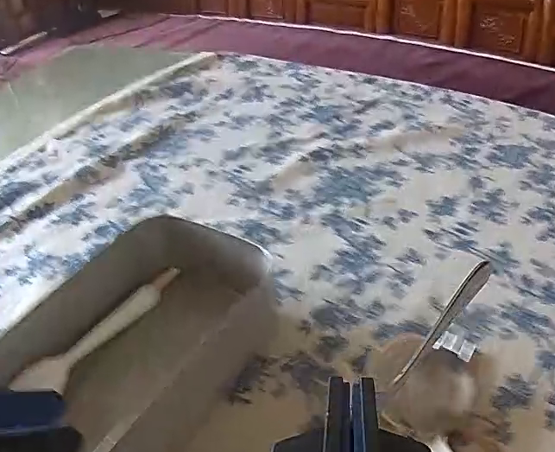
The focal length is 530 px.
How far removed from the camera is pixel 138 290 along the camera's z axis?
15.72 inches

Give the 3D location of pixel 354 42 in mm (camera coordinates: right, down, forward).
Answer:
(183, -463, 1277)

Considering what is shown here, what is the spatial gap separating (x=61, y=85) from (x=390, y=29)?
884 mm

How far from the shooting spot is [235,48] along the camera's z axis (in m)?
1.30

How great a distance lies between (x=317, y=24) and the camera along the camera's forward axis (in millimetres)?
1466

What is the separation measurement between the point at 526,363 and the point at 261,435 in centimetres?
17.7

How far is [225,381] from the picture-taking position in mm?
315

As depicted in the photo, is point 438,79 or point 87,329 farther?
point 438,79

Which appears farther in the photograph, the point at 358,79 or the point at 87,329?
the point at 358,79

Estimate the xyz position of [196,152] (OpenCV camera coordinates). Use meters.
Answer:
(-0.092, -0.082, 0.589)

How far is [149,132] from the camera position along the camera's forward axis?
635 millimetres

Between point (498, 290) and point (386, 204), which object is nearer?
point (498, 290)

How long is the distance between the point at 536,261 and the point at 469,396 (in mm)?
171

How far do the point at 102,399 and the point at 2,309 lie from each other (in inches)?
5.87

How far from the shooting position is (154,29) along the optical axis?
62.07 inches

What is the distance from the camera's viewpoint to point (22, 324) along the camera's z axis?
315mm

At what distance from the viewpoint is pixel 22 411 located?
198 millimetres

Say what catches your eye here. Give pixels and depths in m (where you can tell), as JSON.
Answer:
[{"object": "spoon", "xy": [442, 324]}, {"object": "tray", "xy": [230, 321], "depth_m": 0.301}]
